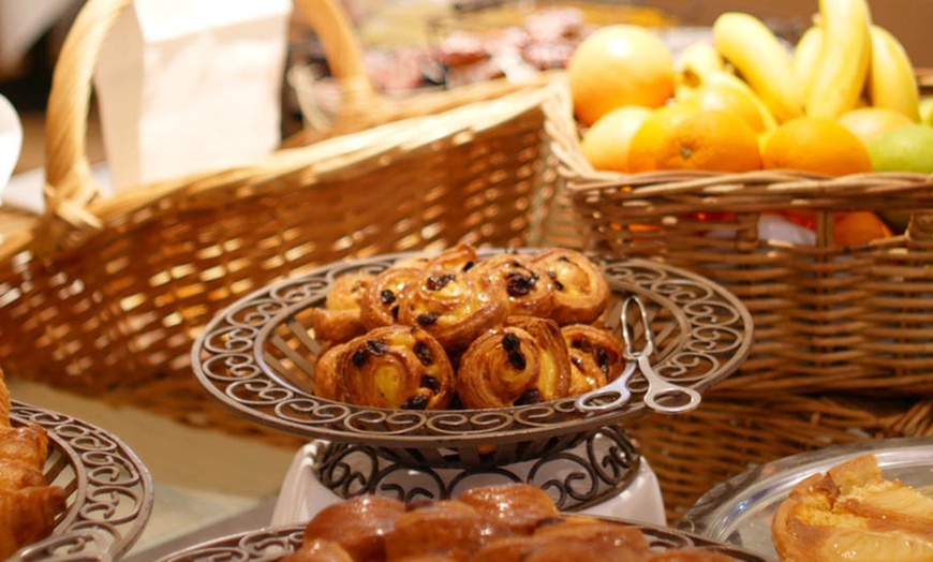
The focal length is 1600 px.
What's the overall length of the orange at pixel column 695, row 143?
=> 8.2cm
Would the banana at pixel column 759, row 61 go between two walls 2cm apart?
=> No
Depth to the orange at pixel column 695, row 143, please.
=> 104.3cm
